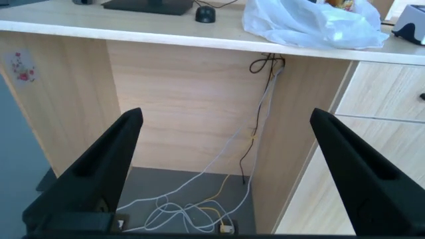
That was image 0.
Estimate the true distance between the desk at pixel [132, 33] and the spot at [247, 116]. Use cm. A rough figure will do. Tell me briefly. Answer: Roughly 73 centimetres.
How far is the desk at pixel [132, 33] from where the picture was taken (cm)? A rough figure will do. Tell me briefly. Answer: Estimated at 44 centimetres.
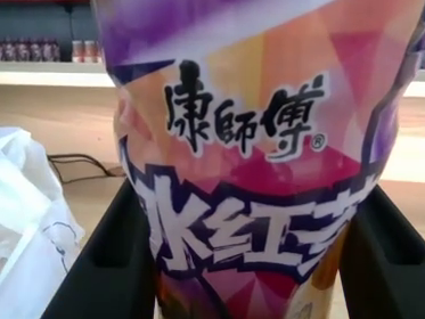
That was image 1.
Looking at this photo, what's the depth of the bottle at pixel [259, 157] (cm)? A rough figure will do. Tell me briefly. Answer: It's about 6 centimetres away.
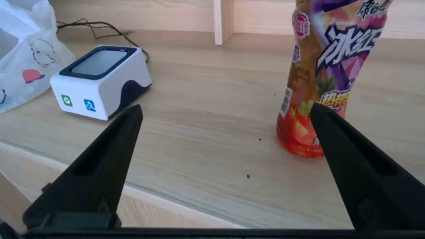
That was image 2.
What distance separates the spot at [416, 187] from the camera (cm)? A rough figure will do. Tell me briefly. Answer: 7 centimetres from the camera.
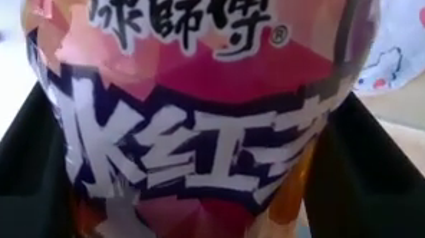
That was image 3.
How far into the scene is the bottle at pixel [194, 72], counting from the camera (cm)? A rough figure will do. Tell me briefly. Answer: I'd say 6 centimetres.
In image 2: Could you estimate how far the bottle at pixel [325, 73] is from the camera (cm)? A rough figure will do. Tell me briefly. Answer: 16 centimetres.
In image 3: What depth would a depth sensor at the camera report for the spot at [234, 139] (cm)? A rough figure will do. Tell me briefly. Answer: The depth is 7 centimetres.
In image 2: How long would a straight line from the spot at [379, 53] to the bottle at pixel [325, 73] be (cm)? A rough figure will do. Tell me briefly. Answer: Roughly 35 centimetres in a straight line.
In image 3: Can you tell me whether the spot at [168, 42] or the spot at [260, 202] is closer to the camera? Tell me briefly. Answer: That would be the spot at [168, 42].
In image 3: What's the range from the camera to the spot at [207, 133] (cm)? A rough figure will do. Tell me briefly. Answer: 7 centimetres.
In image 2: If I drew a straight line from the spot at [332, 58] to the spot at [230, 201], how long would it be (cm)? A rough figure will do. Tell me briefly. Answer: Roughly 15 centimetres in a straight line.
